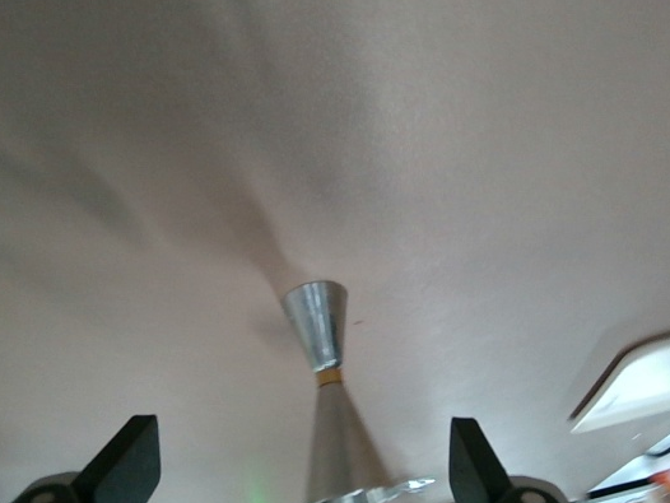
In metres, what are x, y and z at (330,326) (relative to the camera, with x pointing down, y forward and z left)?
(0.043, 0.285, 0.003)

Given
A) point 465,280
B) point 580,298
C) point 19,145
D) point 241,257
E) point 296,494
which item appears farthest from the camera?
point 296,494

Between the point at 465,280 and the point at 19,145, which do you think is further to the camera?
the point at 465,280

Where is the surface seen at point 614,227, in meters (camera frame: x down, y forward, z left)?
(-0.015, 0.305, -0.174)

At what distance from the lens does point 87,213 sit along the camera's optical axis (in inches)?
8.20

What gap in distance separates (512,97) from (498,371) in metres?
0.337

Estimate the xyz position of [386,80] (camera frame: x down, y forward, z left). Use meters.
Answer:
(-0.064, 0.186, -0.019)

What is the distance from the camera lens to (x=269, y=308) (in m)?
0.299

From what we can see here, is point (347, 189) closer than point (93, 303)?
Yes

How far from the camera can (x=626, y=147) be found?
246 millimetres

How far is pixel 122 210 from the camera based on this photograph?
0.693 feet

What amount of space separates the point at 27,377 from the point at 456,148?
289 millimetres

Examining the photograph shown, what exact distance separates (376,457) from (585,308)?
9.72 inches

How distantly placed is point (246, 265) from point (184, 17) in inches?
5.28

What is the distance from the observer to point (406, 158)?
222mm

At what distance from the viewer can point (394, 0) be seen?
162 mm

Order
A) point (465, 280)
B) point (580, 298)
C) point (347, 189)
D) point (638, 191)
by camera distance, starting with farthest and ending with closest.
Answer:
point (580, 298)
point (465, 280)
point (638, 191)
point (347, 189)

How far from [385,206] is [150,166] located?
0.111 meters

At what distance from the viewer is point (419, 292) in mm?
321

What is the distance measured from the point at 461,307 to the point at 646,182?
138 millimetres

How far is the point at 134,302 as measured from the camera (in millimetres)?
266

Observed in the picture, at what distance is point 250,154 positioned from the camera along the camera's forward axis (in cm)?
20.1

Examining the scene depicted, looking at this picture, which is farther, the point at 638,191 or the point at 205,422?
the point at 205,422
